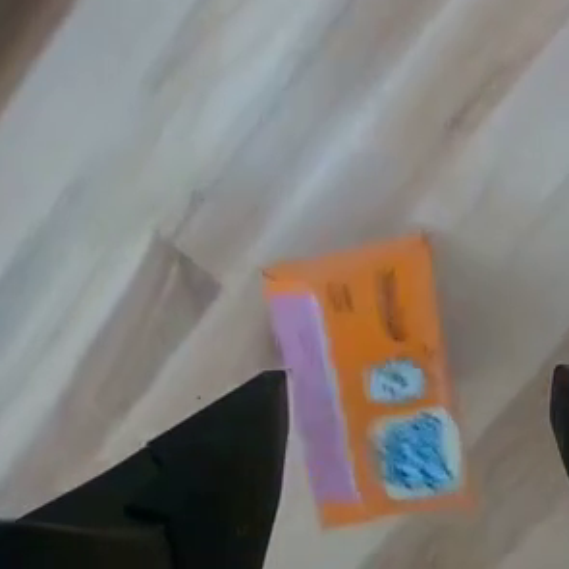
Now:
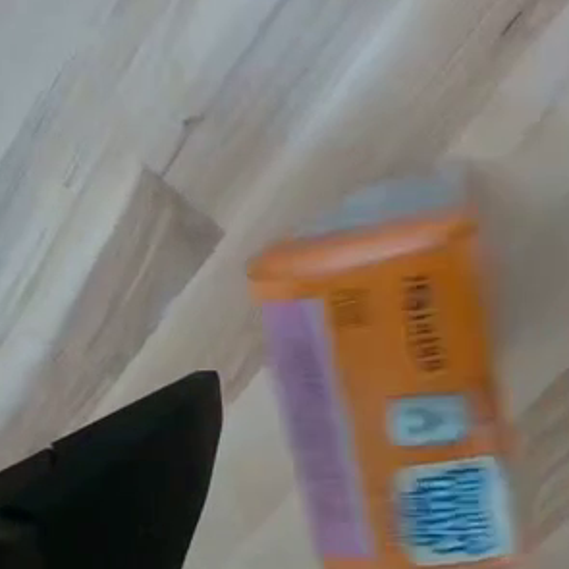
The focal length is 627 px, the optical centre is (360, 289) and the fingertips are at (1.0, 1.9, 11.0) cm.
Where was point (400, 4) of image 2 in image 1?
[368, 107]
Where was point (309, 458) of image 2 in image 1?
[310, 417]
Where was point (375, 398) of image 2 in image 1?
[357, 366]
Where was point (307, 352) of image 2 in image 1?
[308, 333]
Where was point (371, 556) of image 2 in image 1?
[356, 496]
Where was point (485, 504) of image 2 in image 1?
[440, 447]
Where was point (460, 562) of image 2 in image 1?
[423, 495]
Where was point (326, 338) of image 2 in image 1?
[322, 322]
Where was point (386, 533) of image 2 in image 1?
[367, 474]
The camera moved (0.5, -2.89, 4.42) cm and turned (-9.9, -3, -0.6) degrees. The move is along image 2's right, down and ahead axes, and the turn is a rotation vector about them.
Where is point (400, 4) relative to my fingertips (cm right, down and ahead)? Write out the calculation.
Same point in image 1: (368, 107)
Lens distortion: small
Corrected for the turn = (368, 107) rotated by (9.9, 3, 0.6) degrees = (405, -18)
Shift in y = -18 − 4 = -22 px
Pixels from centre = -18 − 289 = -307 px
Depth = (focal length × move down − pixels from centre × move ahead) / shift = (627 × (-2.89) − (-307) × 4.42) / (-22) = (-1812.03 − (-1356.94)) / (-22) = -455.09 / (-22) = 20.7 cm
Right of the camera = (x − centre x) × depth / focal length = (400 − 360) × 20.7 / 627 = 1.3 cm
Down from the camera = (y − centre y) × depth / focal length = (4 − 289) × 20.7 / 627 = -9.4 cm
From the fingertips = (right, down, depth) − fingertips = (1.3, -9.4, 20.7) − (1.0, 1.9, 11.0) = (0.3, -11.3, 9.7) cm
Is that point where the fingertips would close? no
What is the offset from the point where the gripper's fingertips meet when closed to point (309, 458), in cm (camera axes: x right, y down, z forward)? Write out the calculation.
Same point in image 1: (310, 417)
Lens distortion: small
Corrected for the turn = (310, 417) rotated by (9.9, 3, 0.6) degrees = (343, 306)
Shift in y = 306 − 458 = -152 px
Pixels from centre = 306 − 289 = 17 px
Depth = (focal length × move down − pixels from centre × move ahead) / shift = (627 × (-2.89) − 17 × 4.42) / (-152) = (-1812.03 − 75.14) / (-152) = -1887.17 / (-152) = 12.4 cm
Right of the camera = (x − centre x) × depth / focal length = (309 − 360) × 12.4 / 627 = -1.0 cm
Down from the camera = (y − centre y) × depth / focal length = (458 − 289) × 12.4 / 627 = 3.3 cm
From the fingertips = (right, down, depth) − fingertips = (-1.0, 3.3, 12.4) − (1.0, 1.9, 11.0) = (-2.0, 1.4, 1.4) cm
Is that point where the fingertips would close? no
